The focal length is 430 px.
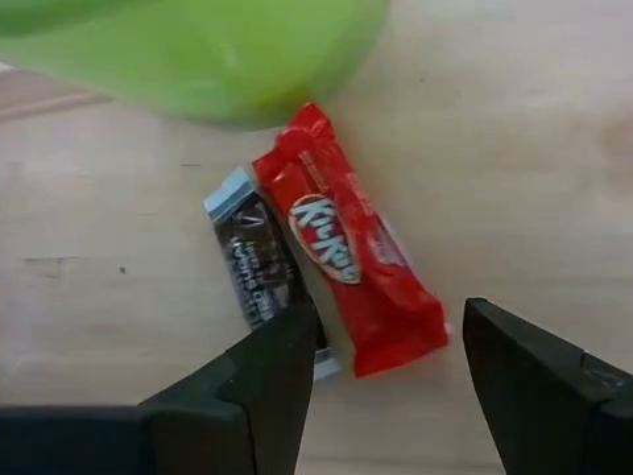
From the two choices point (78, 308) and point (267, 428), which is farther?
point (78, 308)

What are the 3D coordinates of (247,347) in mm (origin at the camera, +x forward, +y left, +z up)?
(78, 12, -20)

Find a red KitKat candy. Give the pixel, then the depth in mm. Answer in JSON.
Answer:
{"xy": [347, 257], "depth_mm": 138}

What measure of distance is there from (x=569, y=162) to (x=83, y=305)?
202 mm

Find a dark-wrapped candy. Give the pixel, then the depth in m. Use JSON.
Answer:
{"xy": [256, 264], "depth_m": 0.155}

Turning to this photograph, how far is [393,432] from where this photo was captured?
0.486 feet

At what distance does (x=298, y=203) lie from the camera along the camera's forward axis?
0.146m

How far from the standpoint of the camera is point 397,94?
155 millimetres

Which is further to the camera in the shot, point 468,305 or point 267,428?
point 468,305

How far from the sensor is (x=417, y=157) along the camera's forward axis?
15.2 centimetres

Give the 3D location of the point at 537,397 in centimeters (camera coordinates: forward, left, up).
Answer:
(6.8, -3.7, -2.7)

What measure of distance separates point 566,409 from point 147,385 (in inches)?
6.49

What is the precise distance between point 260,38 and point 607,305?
0.131 m

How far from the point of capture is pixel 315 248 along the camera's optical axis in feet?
0.468

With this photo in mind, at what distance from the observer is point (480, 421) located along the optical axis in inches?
5.48

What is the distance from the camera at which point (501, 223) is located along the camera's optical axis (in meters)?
0.141

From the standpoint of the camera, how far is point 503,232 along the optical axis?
14.1 centimetres

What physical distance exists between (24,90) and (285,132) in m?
0.143
